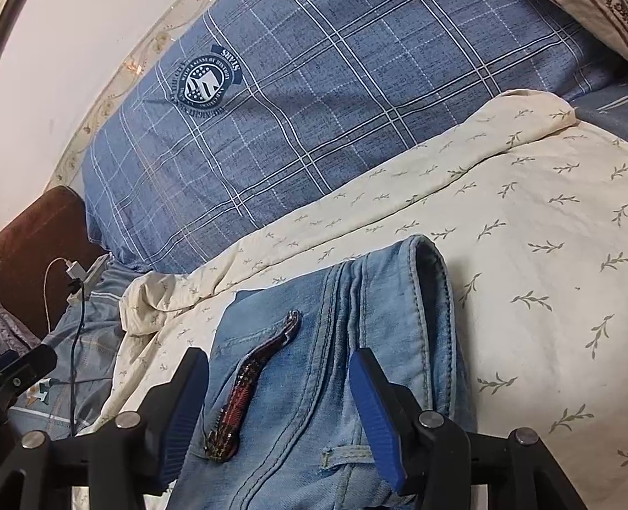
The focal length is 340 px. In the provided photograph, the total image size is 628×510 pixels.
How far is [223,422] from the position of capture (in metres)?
0.197

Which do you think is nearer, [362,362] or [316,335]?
[362,362]

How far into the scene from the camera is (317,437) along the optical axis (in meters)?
0.174

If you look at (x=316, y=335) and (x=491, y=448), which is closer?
(x=491, y=448)

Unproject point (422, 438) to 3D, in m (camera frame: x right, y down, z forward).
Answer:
(0.029, 0.046, 0.073)

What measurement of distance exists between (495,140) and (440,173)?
0.076 m

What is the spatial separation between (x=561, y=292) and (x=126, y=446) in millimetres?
230

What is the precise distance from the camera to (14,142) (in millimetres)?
967

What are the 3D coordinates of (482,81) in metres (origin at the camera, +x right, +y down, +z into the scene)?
(0.244, -0.243, 0.390)

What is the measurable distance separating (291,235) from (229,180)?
0.575ft

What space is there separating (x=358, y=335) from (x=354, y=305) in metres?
0.020

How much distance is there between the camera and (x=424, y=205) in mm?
343

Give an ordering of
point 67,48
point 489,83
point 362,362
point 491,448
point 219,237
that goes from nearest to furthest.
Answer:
point 491,448 → point 362,362 → point 489,83 → point 219,237 → point 67,48

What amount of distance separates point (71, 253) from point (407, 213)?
3.694 feet

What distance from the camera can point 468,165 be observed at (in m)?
0.327

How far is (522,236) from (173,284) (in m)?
0.632

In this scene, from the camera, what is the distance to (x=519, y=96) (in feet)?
1.066

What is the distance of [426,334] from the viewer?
0.612 feet

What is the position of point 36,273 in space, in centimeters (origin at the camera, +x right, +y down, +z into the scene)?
(-89.5, 5.5, 82.3)

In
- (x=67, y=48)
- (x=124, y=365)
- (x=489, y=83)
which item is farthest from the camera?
(x=67, y=48)

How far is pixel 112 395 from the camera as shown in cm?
45.7

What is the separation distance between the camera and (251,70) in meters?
0.506
